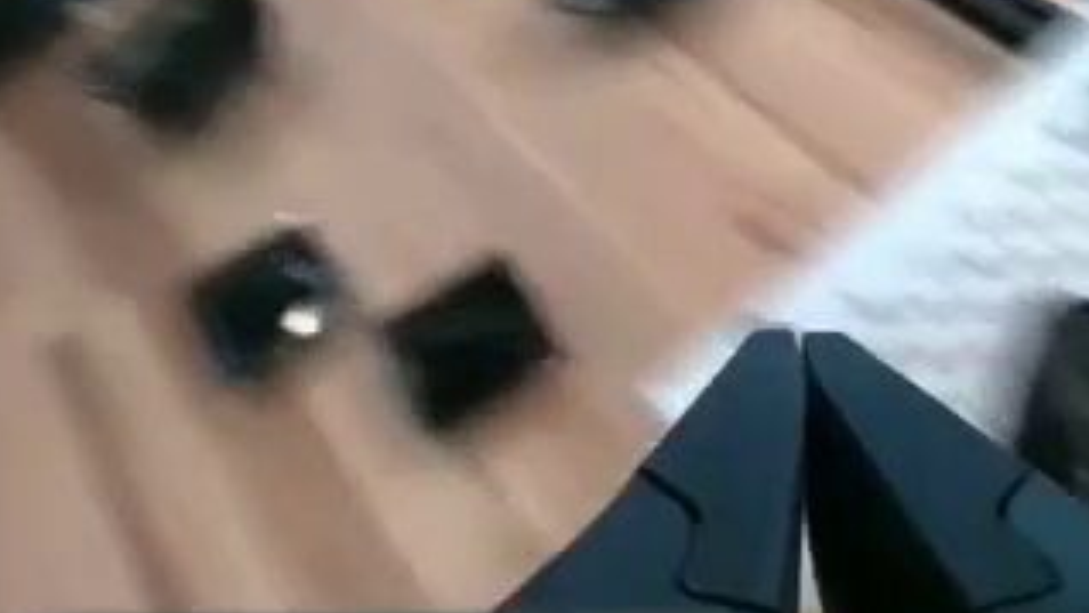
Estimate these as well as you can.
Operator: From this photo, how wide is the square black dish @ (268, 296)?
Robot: around 6.0 cm
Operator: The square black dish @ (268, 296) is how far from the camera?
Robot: around 47.2 cm
